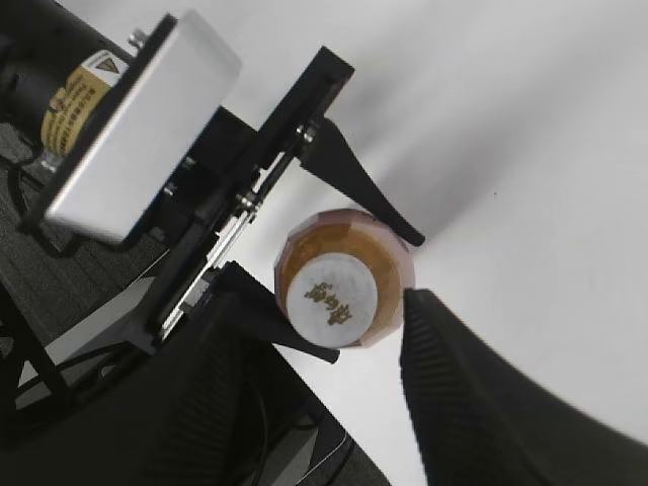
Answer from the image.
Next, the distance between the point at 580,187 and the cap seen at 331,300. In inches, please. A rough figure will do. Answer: Close to 11 inches.
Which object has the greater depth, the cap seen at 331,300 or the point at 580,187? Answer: The more distant is the point at 580,187.
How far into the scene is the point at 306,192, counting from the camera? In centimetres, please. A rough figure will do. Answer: Looks like 39 centimetres.
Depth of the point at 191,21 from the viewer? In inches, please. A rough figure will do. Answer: 6 inches from the camera.
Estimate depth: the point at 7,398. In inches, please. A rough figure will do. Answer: It's 18 inches away.
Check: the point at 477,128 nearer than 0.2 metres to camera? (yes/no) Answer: no
